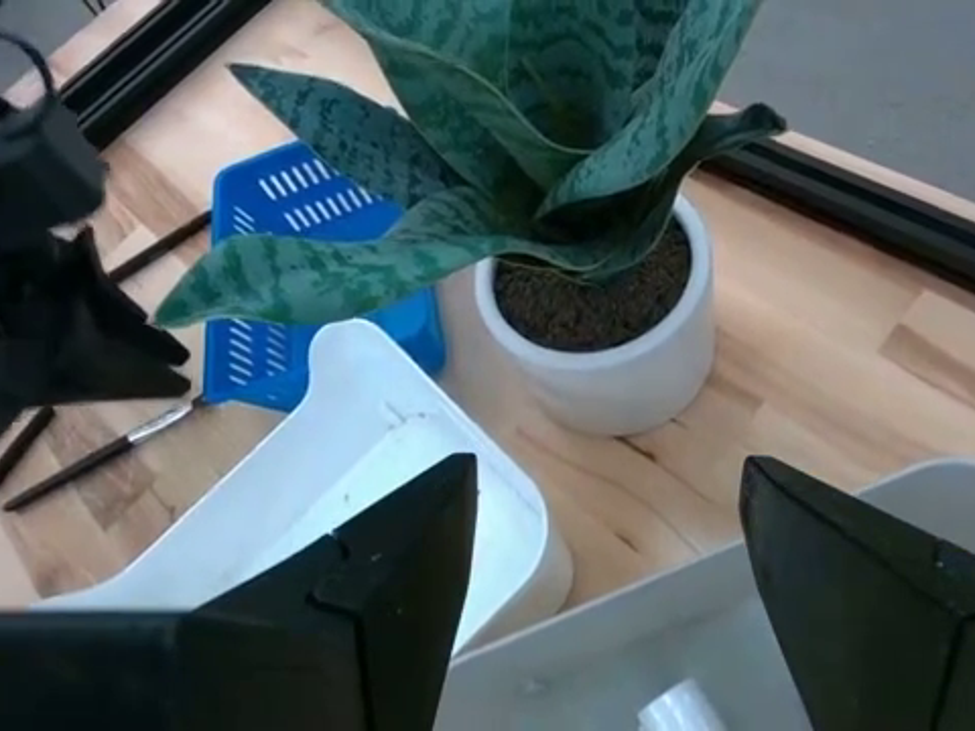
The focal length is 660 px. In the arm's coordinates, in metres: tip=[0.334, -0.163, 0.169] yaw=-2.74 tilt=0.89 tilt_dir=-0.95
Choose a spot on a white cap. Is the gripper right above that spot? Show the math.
White cap: pixel (681, 701)
Spot straight below the gripper: (682, 609)
Offset right in the image ≈ -0.004 m
Offset up in the image ≈ -0.028 m
Image right, in the arm's axes = (cos(yaw), sin(yaw)) = (cos(-2.74), sin(-2.74)) = (-0.920, -0.391)
Image up, in the arm's axes = (-sin(yaw), cos(yaw)) = (0.391, -0.920)
Move = offset right · image right + offset up · image up = -0.004 · (-0.920, -0.391) + (-0.028) · (0.391, -0.920) = (-0.007, 0.027) m
Goal = tip + move = (0.334, -0.163) + (-0.007, 0.027) = (0.327, -0.136) m
Distance to move = √((-0.007)² + 0.027²) = 0.028 m
Lined up (within 0.02 m)? 0.028 ≥ 0.02, so no
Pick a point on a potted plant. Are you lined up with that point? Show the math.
Potted plant: pixel (545, 149)
Spot straight below the gripper: (682, 609)
Offset right in the image ≈ -0.015 m
Offset up in the image ≈ 0.093 m
Image right, in the arm's axes = (cos(yaw), sin(yaw)) = (cos(-2.74), sin(-2.74)) = (-0.920, -0.391)
Image up, in the arm's axes = (-sin(yaw), cos(yaw)) = (0.391, -0.920)
Move = offset right · image right + offset up · image up = -0.015 · (-0.920, -0.391) + 0.093 · (0.391, -0.920) = (0.050, -0.080) m
Goal = tip + move = (0.334, -0.163) + (0.050, -0.080) = (0.384, -0.243) m
Distance to move = √(0.050² + (-0.080)²) = 0.094 m
Lined up (within 0.02 m)? 0.094 ≥ 0.02, so no
